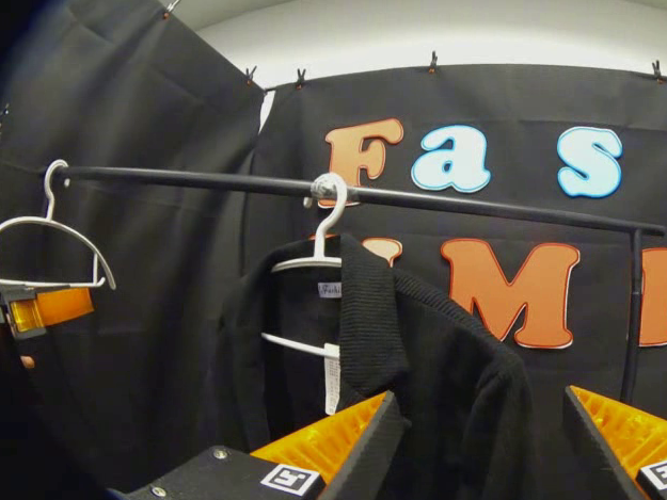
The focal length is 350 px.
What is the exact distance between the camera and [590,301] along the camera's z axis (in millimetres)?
672

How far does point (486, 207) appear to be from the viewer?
0.363 meters

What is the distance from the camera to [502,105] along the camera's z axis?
3.220 feet

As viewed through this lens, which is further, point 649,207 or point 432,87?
point 432,87

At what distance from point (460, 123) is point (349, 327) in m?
1.031

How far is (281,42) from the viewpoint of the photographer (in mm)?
1712

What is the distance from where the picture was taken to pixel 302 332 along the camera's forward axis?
38.5 centimetres

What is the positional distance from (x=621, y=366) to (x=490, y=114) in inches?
39.96

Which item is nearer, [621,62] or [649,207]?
[649,207]

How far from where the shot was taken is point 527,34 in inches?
43.48

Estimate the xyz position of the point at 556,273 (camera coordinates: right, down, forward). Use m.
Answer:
(0.565, 0.077, 0.733)

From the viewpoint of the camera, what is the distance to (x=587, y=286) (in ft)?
2.243

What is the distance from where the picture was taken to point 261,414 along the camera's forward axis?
1.208 ft

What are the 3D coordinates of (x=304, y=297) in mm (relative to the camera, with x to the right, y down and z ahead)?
(-36, 61, 391)

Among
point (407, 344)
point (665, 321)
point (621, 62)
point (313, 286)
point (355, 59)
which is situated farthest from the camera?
point (355, 59)

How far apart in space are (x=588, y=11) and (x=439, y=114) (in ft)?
4.374

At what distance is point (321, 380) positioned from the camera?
0.363m

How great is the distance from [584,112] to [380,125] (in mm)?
744

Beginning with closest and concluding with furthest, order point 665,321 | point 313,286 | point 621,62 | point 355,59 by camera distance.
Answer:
point 313,286 → point 665,321 → point 621,62 → point 355,59

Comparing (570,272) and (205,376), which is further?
(205,376)

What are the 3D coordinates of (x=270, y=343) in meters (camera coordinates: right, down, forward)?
(-0.085, 0.126, 0.402)

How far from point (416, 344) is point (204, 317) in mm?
1073

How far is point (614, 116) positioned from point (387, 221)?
0.882 metres
